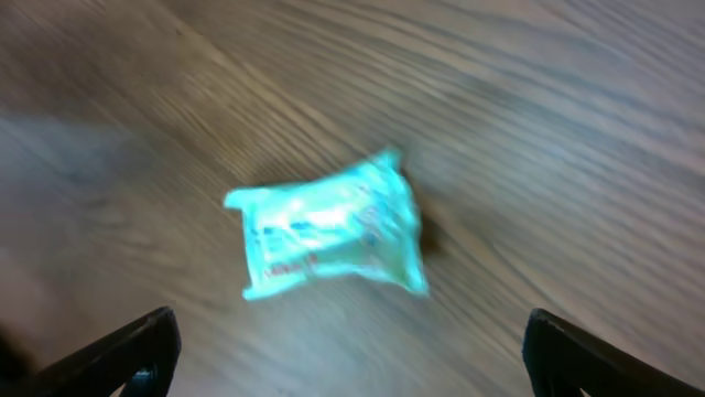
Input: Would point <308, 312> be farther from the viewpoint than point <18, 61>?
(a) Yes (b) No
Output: (b) No
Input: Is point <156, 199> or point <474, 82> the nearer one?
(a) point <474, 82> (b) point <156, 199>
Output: (a) point <474, 82>
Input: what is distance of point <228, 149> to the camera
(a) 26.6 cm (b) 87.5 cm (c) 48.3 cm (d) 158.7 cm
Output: (a) 26.6 cm
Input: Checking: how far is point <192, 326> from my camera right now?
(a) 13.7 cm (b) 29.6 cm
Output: (b) 29.6 cm
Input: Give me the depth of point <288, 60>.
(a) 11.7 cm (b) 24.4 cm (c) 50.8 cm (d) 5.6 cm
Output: (b) 24.4 cm
